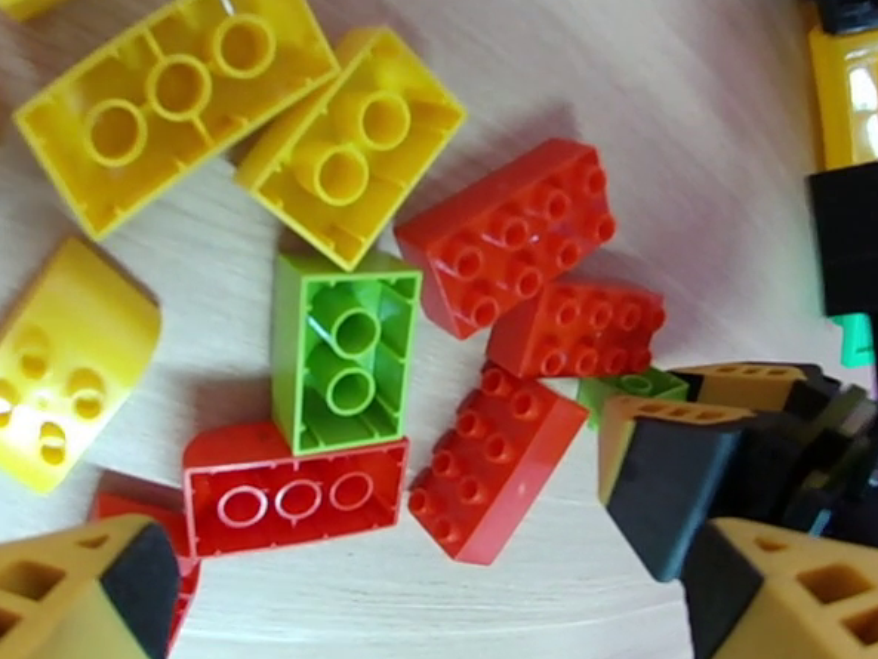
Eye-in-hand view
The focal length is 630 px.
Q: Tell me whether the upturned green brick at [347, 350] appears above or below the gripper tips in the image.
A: above
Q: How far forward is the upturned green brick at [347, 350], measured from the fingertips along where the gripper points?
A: approximately 0.066 metres
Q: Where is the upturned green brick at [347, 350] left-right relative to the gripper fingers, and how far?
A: left 0.021 metres
